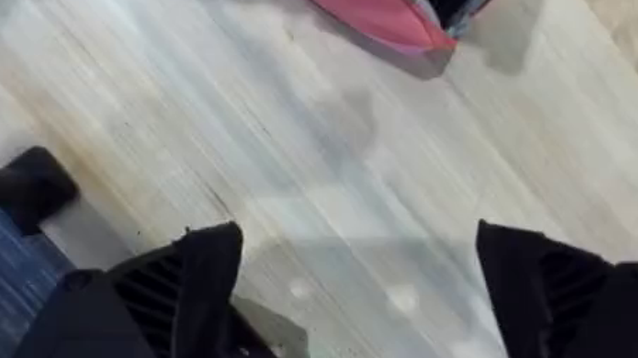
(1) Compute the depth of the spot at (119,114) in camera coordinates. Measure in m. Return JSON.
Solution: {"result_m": 0.404}
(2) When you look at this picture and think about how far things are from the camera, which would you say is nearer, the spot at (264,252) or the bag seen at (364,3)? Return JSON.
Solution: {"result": "bag seen at (364,3)"}
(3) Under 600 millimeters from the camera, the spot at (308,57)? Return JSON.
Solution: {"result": true}
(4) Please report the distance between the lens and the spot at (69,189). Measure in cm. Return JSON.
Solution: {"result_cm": 39.6}
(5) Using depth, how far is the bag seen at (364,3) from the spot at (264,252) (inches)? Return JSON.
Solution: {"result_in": 7.8}
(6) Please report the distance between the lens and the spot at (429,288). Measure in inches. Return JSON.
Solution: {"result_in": 16.2}
